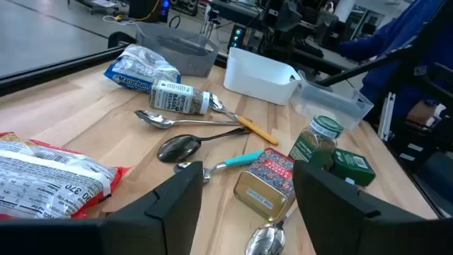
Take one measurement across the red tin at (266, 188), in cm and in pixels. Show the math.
True span ≈ 8.9 cm
Opposite edges: (252, 209), (288, 158)
Span in pixels = √((288 − 252)² + (209 − 158)²) = 62 px
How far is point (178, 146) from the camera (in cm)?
33.1
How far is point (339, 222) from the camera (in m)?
0.069
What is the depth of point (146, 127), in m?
0.370
